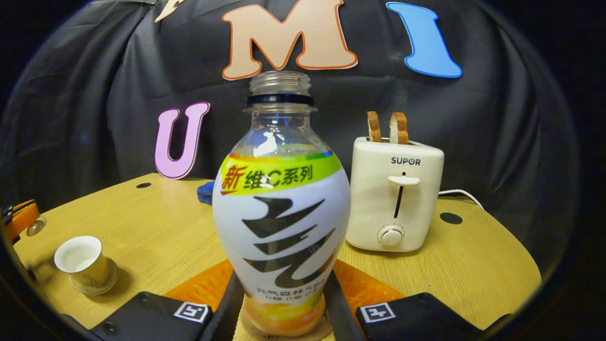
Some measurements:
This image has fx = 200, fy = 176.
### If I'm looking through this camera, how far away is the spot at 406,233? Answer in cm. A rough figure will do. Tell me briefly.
The depth of the spot at 406,233 is 24 cm.

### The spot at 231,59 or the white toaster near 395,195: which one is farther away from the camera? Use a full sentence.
Comparing the spot at 231,59 with the white toaster near 395,195, the object at greater depth is the spot at 231,59.

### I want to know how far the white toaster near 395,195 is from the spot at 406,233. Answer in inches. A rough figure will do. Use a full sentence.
Measured point to point, the white toaster near 395,195 and the spot at 406,233 are 3 in apart.

